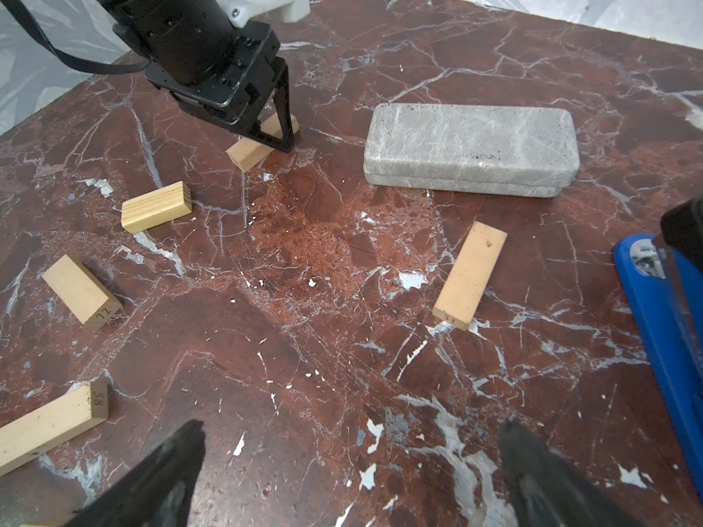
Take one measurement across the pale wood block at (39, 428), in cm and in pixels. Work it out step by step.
Actual size ≈ 2.8 cm
Edges: (31, 412), (50, 448)
Size in pixels = √((50 − 31)² + (448 − 412)²) = 41 px
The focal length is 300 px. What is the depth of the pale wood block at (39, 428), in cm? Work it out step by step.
Depth = focal length × actual size ÷ size in pixels = 300 × 2.8 ÷ 41 = 20.5 cm
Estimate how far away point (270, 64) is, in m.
0.23
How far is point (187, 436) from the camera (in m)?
0.09
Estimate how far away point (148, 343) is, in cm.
23.2
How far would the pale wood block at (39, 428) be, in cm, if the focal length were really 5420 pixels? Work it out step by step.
Depth = focal length × actual size ÷ size in pixels = 5420 × 2.8 ÷ 41 = 370.1 cm
